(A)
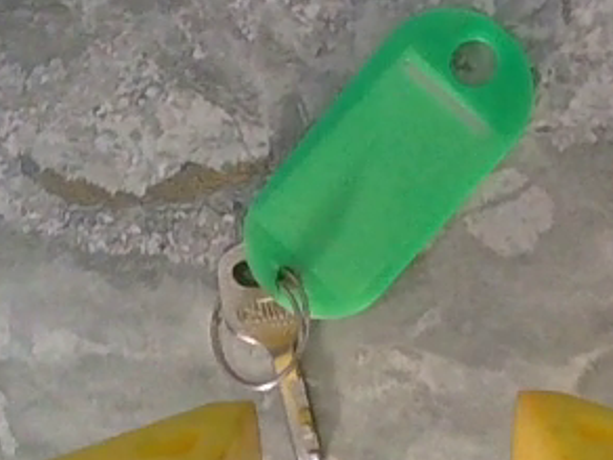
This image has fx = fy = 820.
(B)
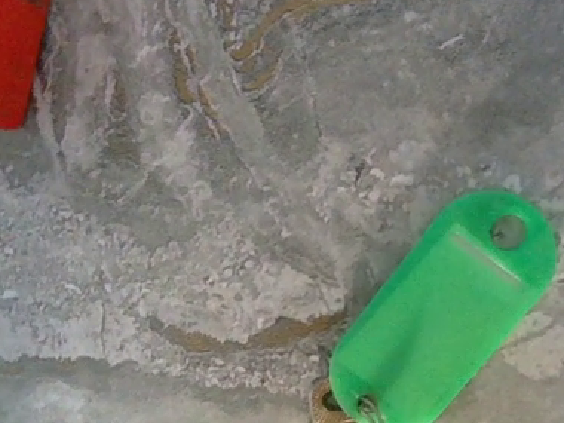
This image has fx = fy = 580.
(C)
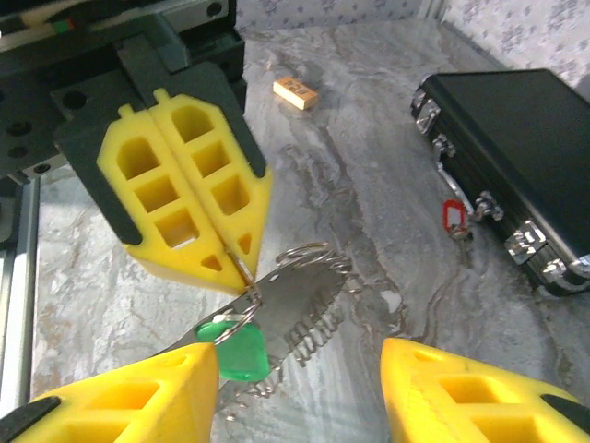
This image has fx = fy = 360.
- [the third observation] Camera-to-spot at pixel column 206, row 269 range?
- 4.3 in.
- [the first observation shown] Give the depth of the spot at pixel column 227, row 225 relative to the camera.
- 4.8 in.
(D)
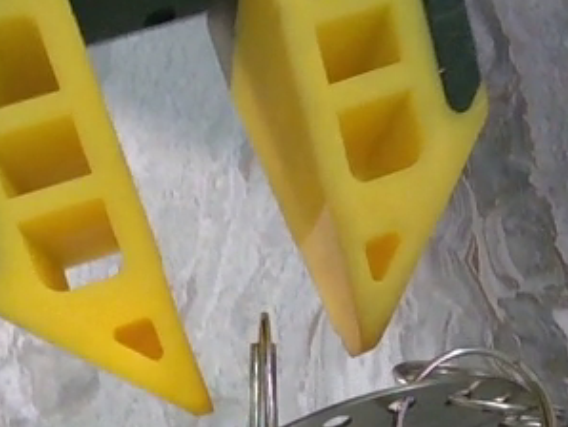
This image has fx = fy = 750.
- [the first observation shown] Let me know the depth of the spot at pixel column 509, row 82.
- 4.1 in.
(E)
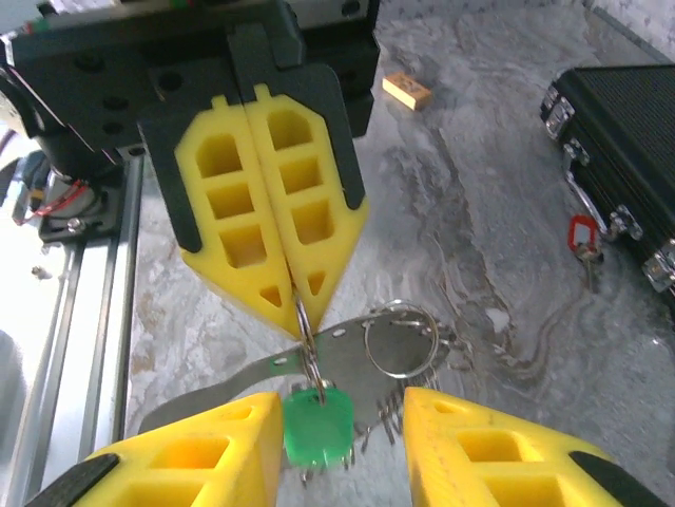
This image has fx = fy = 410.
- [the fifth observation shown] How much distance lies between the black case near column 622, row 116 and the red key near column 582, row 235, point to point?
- 4.8 in.
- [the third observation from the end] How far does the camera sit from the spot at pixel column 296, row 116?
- 19.1 in.
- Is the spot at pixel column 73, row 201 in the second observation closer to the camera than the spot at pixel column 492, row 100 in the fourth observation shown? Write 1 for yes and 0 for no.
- 1
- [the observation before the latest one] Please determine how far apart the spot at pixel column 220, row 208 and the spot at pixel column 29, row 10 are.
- 10.5 in.
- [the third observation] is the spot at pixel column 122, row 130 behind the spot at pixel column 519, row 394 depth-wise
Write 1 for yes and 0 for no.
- 1
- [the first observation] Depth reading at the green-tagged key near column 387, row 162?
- 4.3 in.
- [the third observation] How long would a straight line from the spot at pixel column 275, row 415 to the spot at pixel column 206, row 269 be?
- 7.8 in.
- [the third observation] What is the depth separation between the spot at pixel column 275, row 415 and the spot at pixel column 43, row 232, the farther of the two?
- 3.0 in.
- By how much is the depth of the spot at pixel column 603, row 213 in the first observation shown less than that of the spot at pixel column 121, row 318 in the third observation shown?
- 7.4 in.
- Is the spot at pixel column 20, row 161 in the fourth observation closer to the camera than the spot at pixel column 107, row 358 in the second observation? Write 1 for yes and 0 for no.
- 1
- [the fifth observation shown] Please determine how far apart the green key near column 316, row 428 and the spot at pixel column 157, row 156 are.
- 3.1 in.
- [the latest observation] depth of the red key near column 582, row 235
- 15.2 in.
